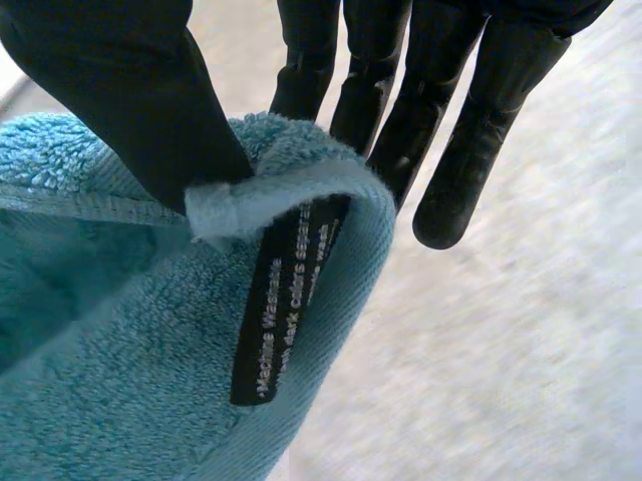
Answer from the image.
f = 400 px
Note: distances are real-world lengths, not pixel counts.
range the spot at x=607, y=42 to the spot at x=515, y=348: 537 millimetres
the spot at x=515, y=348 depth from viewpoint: 597 millimetres
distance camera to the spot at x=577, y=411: 571 millimetres
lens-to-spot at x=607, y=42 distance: 661 millimetres
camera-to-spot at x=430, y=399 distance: 600 millimetres
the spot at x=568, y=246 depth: 613 millimetres
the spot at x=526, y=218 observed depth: 629 millimetres
